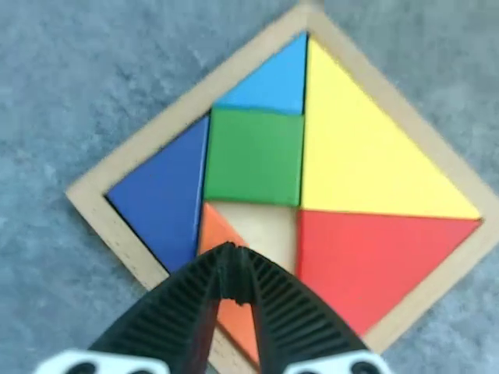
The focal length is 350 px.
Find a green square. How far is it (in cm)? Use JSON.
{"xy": [253, 156], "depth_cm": 13.1}
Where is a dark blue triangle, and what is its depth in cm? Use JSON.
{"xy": [160, 199], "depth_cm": 12.8}
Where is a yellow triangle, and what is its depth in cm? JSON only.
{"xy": [359, 156], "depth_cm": 13.4}
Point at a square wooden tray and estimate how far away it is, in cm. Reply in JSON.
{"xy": [118, 222], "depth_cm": 12.7}
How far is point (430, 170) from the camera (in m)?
0.135
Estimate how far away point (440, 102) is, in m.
0.147
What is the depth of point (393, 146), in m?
0.135
